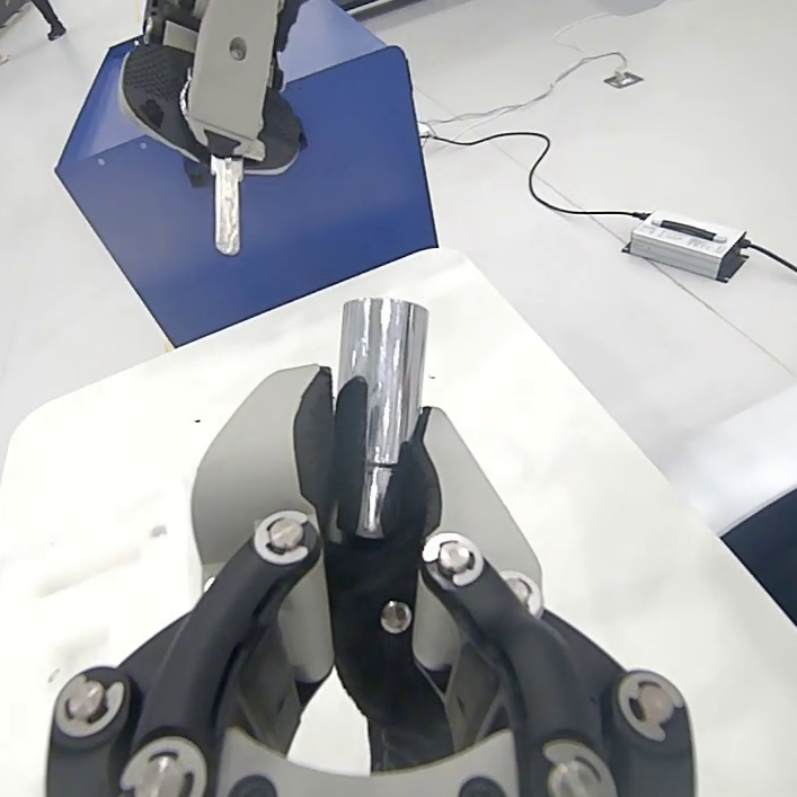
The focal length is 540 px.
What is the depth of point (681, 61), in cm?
220.3
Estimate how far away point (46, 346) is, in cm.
188.0
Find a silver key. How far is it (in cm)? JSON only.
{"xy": [223, 167], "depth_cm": 16.8}
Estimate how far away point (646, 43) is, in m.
2.391
